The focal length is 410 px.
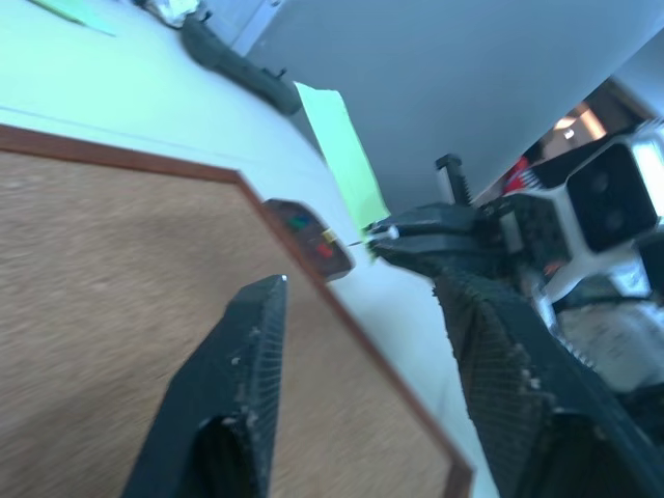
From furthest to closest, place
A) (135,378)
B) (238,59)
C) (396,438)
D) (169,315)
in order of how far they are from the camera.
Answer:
1. (238,59)
2. (396,438)
3. (169,315)
4. (135,378)

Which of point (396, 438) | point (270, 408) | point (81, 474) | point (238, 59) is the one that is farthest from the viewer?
point (238, 59)

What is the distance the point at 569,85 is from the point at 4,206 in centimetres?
103.6

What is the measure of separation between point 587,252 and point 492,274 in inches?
1.77

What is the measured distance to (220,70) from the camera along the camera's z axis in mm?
617

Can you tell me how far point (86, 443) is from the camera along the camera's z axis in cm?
12.5

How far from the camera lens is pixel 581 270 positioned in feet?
0.648

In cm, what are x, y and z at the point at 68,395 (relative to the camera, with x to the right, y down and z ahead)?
(-8.6, 4.7, 13.1)

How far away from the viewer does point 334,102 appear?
22.9cm

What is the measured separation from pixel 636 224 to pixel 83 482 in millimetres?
222

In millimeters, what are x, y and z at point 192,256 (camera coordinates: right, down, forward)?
(-79, 3, 228)

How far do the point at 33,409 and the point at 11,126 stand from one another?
14.9 cm

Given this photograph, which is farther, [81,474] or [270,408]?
[81,474]

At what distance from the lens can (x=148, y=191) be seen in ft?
0.795

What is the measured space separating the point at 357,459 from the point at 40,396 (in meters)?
0.146

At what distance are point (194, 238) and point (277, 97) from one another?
1.882ft

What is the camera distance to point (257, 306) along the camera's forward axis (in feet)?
0.259

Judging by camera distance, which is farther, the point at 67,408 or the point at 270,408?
the point at 67,408

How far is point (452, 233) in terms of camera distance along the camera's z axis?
0.670 ft

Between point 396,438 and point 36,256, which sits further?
point 396,438

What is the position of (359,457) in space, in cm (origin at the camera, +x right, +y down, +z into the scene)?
(1.4, 10.7, 21.0)

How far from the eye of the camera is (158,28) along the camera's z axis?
0.526m

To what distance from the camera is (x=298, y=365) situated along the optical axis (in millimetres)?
227
